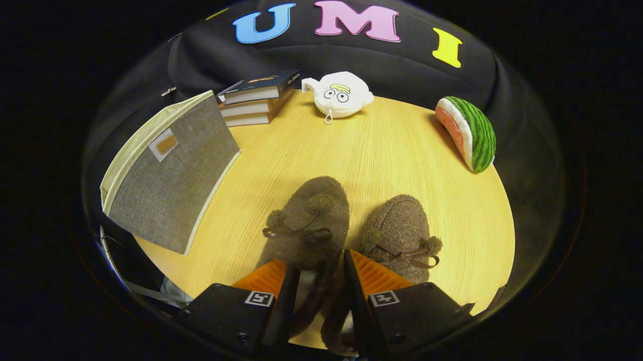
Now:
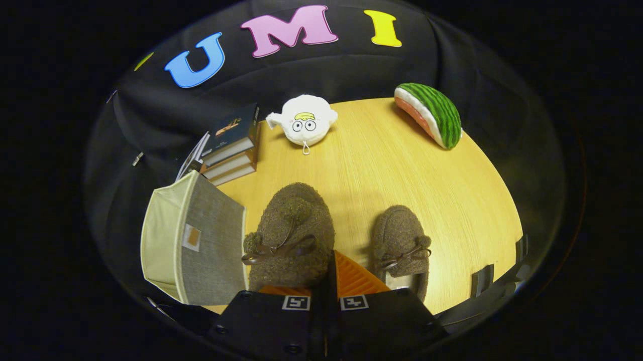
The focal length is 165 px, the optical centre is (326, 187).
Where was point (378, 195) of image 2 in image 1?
[388, 184]
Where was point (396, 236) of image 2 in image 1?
[397, 228]
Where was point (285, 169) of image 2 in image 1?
[298, 130]
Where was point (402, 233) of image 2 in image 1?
[406, 227]
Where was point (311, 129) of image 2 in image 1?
[342, 101]
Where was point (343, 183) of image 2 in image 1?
[354, 159]
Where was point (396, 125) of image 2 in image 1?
[428, 131]
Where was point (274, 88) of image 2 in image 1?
[321, 64]
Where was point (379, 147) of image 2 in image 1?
[405, 141]
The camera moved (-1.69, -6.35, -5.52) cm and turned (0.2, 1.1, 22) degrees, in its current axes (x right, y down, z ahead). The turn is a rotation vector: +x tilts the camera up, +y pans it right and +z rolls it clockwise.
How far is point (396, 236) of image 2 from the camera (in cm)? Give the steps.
Match in image 1: (397, 228)
Lens distortion: too large to triangulate
Depth ≈ 21.0 cm
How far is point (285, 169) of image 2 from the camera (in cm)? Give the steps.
Match in image 1: (298, 130)
Lens distortion: too large to triangulate
Depth ≈ 42.8 cm
